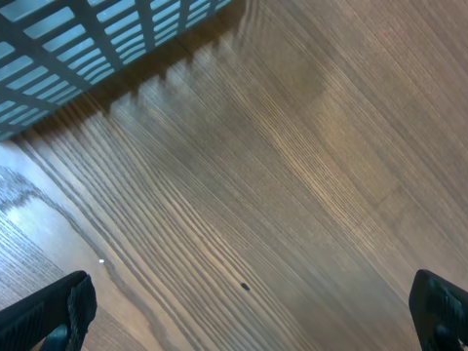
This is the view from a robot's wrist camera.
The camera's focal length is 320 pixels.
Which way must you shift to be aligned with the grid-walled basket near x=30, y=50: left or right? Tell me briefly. Looks like left.
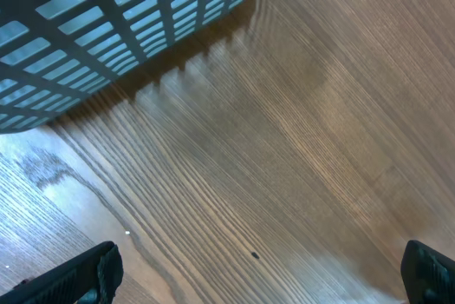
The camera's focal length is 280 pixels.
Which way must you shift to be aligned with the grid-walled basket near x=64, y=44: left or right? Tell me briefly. Looks like left.
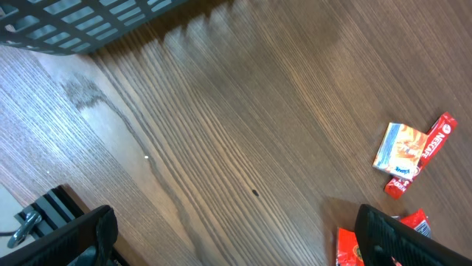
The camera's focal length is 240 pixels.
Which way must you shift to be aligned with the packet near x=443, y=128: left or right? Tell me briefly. Looks like right.
